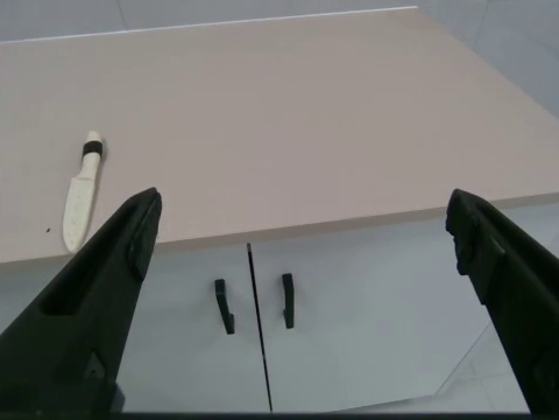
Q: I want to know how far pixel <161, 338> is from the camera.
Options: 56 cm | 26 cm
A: 56 cm
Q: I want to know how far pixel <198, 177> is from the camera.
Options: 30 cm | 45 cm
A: 45 cm
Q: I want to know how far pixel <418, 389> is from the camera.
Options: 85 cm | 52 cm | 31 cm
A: 85 cm
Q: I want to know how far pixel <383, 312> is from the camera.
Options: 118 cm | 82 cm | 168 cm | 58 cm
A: 58 cm
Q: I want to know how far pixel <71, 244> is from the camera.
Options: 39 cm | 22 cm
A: 39 cm
